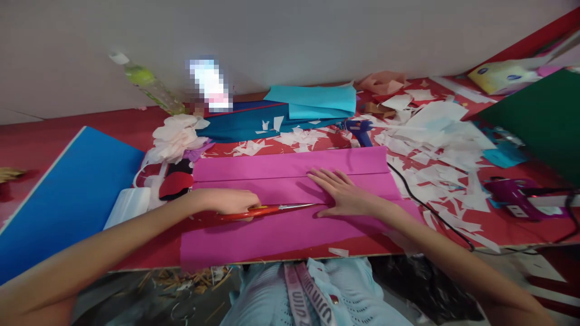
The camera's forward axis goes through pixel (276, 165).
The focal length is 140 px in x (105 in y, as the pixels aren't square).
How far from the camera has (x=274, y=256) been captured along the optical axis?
11.20 inches

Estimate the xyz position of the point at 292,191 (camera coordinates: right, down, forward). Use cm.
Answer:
(3.7, 8.1, 33.0)

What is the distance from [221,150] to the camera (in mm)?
421

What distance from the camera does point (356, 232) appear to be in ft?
0.954

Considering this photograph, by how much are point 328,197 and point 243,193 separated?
196 millimetres

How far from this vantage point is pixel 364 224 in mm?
297

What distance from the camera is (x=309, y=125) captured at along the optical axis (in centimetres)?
43.7

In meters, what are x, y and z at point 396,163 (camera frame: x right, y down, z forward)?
(0.304, -0.005, 0.359)

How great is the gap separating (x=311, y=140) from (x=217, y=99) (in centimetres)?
34.3

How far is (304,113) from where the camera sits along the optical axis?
17.26 inches

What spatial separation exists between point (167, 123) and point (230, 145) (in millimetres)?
213

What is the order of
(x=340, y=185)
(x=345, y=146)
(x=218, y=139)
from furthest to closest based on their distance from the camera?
1. (x=218, y=139)
2. (x=345, y=146)
3. (x=340, y=185)

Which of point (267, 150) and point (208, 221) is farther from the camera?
point (267, 150)

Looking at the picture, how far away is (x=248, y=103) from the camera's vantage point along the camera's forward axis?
0.463 meters

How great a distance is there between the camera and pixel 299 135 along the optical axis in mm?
411

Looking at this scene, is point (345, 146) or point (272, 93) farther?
point (272, 93)

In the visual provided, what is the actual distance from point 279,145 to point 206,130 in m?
0.244

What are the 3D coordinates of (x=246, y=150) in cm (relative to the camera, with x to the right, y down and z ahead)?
(-8.7, -5.6, 41.3)

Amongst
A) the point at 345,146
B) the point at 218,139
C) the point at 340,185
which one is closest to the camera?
the point at 340,185

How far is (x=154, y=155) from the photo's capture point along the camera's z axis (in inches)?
14.70

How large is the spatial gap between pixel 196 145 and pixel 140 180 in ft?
0.644

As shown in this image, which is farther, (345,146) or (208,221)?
(345,146)

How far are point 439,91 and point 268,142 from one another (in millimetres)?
619
